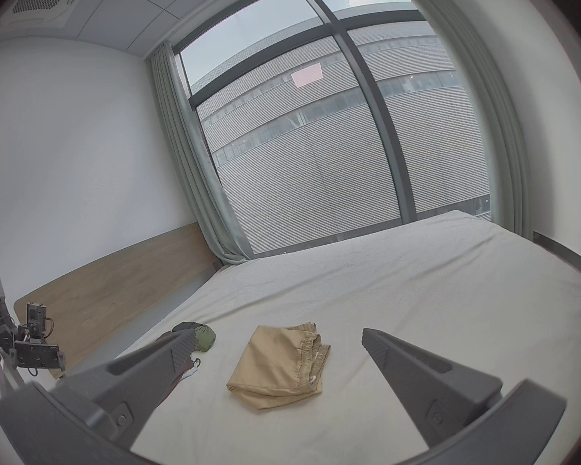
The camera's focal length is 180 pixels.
### Work out how far pixel [288, 89] is from the camera's viewpoint. Answer in cm.
117.9cm.

### Distance of pixel [341, 332] from the lens in cm?
47.2cm.

### What depth does the camera see pixel [197, 291] at in cm?
112.5cm.

### depth check: pixel [130, 225] vs pixel [285, 126], which is farther
Pixel [285, 126].

### Pixel [183, 208] closer than 79cm to the lens? Answer yes or no.
No.

### Would you say pixel [369, 159] sits under 300cm away from the camera? Answer yes or no.
Yes.

